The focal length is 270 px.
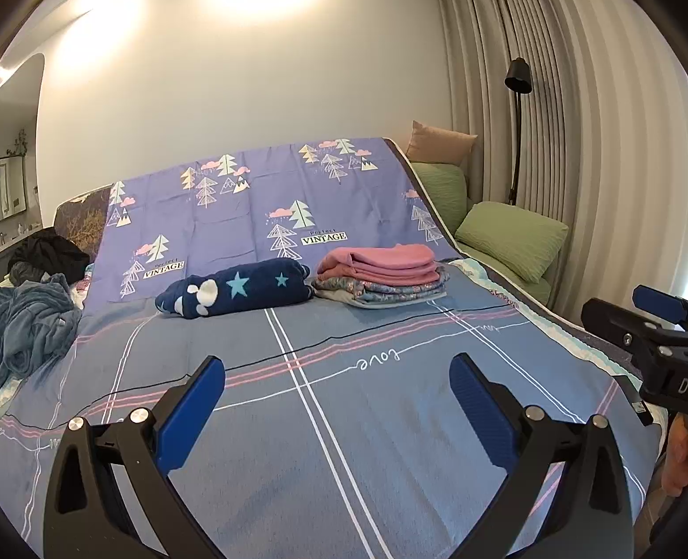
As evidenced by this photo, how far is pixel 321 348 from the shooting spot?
1.310 ft

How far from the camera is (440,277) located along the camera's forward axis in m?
0.534

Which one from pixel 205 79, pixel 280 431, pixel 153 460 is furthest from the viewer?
pixel 205 79

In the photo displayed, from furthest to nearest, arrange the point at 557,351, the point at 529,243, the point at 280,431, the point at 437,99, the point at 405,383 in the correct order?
1. the point at 437,99
2. the point at 529,243
3. the point at 557,351
4. the point at 405,383
5. the point at 280,431

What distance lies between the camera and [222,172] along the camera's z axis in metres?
1.093

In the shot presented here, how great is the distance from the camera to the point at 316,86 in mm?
1174

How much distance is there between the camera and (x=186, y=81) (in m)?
0.956

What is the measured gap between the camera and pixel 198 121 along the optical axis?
1.064 meters

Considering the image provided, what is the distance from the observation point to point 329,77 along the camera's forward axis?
1.170 metres

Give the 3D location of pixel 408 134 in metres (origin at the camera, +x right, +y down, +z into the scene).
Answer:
(0.383, -0.849, 1.409)

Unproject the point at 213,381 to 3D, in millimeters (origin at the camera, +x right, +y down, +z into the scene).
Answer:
(-52, 41, 95)

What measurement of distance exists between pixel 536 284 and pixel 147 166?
6.139 feet

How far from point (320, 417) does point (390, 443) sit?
8.4 centimetres

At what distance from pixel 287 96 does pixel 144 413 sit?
1.495m

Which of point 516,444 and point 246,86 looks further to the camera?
point 246,86

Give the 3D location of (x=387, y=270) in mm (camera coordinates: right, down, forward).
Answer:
(80, -17, 495)

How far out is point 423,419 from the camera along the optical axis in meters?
0.271

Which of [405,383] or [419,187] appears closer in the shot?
[405,383]

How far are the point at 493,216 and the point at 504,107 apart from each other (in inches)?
25.07

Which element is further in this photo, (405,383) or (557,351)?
(557,351)

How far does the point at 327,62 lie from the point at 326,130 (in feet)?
1.391

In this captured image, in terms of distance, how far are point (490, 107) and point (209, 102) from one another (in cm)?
148.1

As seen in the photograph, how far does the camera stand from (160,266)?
0.799m
